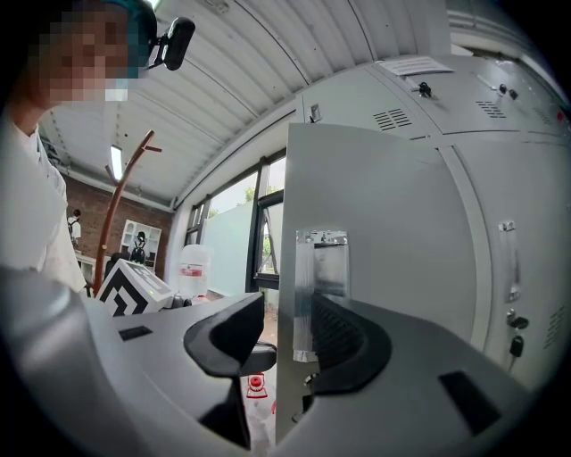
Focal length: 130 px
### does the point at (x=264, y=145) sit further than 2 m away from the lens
No.

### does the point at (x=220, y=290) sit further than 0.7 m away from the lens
Yes.

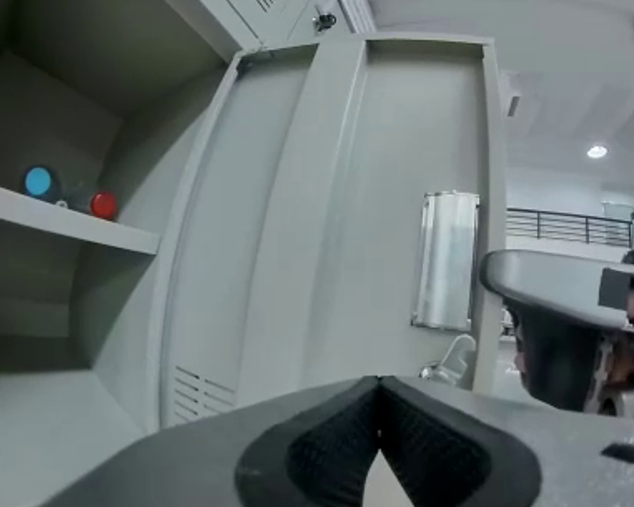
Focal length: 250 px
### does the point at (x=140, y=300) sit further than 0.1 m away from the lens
Yes.

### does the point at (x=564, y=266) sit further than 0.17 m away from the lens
No.

